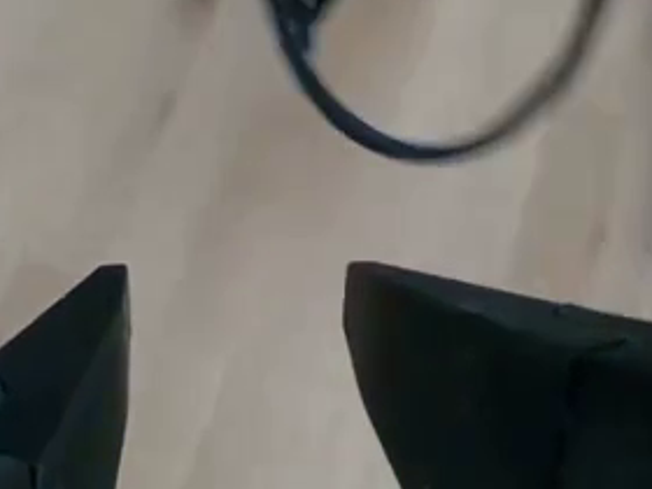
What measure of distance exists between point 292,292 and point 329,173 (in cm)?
8.3

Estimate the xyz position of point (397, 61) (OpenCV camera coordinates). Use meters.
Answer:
(0.047, -0.127, 0.527)

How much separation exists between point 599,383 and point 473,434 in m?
0.017

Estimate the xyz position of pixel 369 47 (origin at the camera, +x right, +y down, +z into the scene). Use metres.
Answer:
(0.028, -0.137, 0.524)

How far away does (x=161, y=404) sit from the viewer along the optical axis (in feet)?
1.446

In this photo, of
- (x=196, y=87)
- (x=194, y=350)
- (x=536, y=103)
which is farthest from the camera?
(x=536, y=103)

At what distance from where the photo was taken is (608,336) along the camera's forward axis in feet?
0.240

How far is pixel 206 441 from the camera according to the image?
0.442 metres

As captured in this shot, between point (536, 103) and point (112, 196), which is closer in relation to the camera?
point (112, 196)

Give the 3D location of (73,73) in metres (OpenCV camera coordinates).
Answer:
(-0.168, -0.114, 0.474)

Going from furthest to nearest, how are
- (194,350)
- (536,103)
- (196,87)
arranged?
(536,103) → (196,87) → (194,350)

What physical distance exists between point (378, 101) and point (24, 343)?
460 mm

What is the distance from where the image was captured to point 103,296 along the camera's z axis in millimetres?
88

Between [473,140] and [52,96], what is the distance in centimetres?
28.2

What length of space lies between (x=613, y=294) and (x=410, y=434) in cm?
45.7

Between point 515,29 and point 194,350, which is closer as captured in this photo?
point 194,350

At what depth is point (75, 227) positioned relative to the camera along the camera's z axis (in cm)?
45.2

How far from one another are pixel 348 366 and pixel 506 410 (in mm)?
401

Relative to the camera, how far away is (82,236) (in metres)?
0.452

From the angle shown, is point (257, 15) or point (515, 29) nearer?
point (257, 15)

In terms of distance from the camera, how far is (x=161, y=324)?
0.451 metres

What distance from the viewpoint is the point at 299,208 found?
0.487m

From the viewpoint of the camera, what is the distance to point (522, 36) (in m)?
0.552
